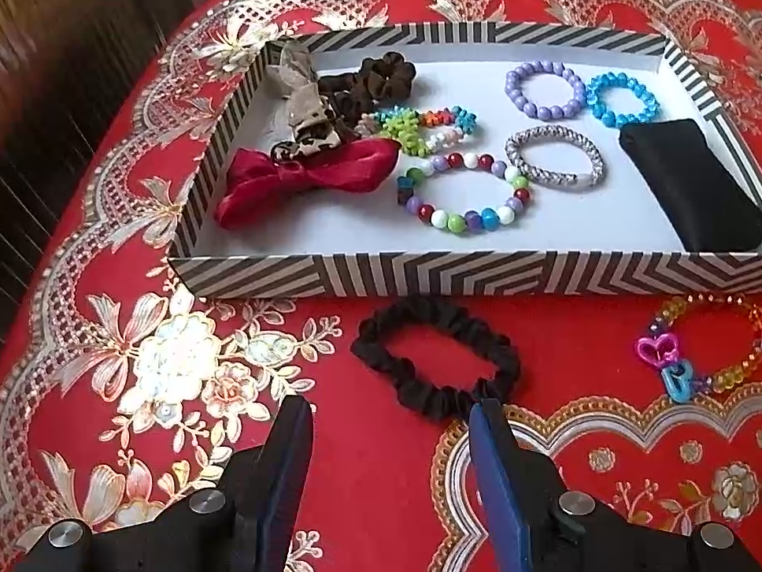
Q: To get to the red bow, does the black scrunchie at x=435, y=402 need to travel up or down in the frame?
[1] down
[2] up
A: 2
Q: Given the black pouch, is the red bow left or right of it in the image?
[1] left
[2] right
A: 1
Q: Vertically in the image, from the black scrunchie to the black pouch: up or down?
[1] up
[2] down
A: 1
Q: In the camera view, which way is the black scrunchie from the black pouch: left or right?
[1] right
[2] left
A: 2
